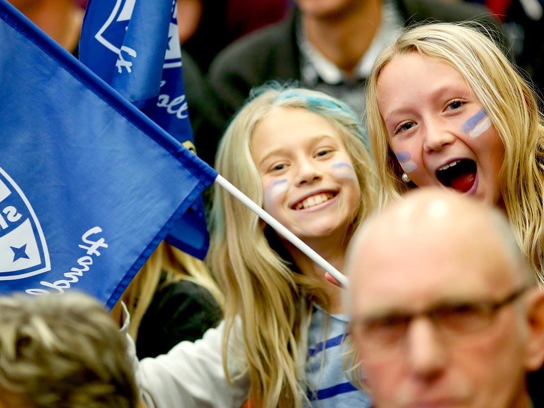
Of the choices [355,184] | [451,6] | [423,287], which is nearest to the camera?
[423,287]

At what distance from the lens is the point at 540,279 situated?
5492 mm

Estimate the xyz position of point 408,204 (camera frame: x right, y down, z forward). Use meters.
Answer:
(0.26, 0.00, 3.53)

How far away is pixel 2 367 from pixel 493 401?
1.18 meters

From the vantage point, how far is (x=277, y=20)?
439 inches

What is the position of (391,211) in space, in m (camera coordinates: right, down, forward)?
(0.23, 0.01, 3.53)

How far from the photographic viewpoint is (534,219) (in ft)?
17.9

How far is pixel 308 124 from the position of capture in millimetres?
6670

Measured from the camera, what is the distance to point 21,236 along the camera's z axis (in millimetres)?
5392

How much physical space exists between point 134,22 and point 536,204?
1501 mm

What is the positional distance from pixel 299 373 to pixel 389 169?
2.44 feet

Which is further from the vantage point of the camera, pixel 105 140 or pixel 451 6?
pixel 451 6

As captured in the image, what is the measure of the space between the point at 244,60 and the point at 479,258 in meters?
5.77

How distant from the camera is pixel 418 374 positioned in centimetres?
327

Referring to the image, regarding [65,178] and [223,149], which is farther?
[223,149]

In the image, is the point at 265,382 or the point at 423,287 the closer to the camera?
the point at 423,287

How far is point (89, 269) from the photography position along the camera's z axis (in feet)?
17.5

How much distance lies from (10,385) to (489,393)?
3.72ft

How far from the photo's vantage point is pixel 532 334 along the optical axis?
358 centimetres

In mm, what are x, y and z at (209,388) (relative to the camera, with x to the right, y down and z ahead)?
(-214, 628, 6294)

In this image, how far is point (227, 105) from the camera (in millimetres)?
8820

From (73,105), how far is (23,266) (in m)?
0.50

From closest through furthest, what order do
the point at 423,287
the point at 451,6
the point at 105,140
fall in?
the point at 423,287 < the point at 105,140 < the point at 451,6
